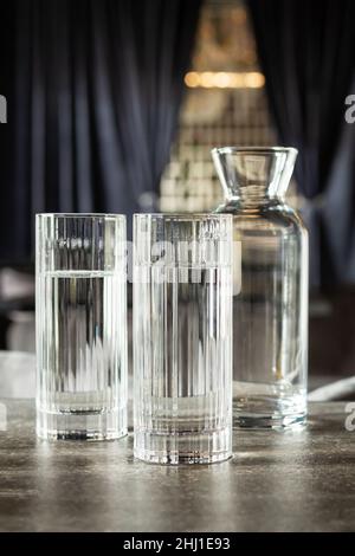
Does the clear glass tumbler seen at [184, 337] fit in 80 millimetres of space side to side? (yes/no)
Yes
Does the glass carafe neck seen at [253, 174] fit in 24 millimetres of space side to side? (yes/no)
No
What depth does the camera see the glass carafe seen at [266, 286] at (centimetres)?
109.1
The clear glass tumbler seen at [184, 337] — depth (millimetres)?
957
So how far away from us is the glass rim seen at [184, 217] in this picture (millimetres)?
946
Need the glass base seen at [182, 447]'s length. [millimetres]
59
